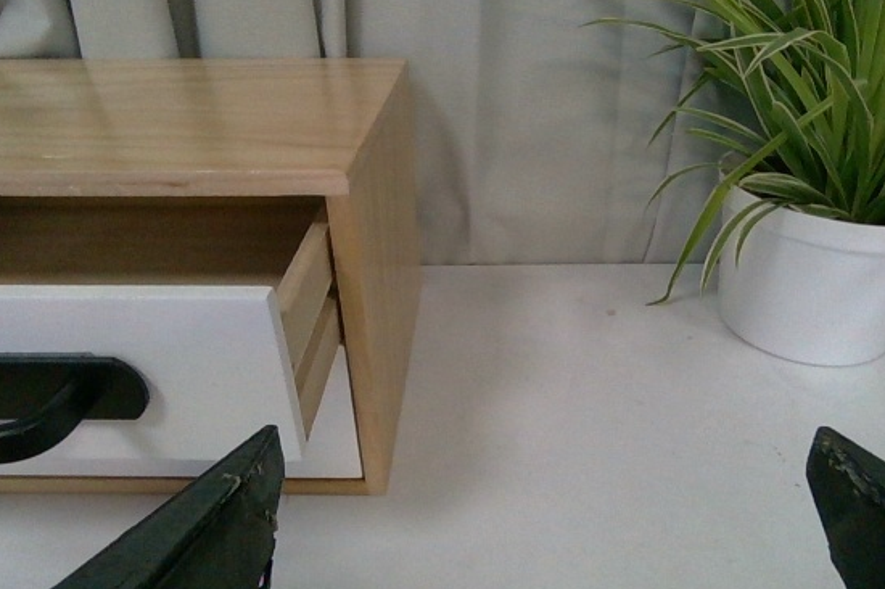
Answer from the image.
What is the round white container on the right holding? The round white container has a leafy green plant in it.
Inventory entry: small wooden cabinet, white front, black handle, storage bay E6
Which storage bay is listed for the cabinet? Bay E6
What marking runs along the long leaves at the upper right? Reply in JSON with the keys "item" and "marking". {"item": "leaves", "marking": "pale lengthwise stripes"}
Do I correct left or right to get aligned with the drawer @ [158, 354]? Left.
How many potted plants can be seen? One
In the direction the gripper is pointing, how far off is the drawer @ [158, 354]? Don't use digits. Eleven centimetres.
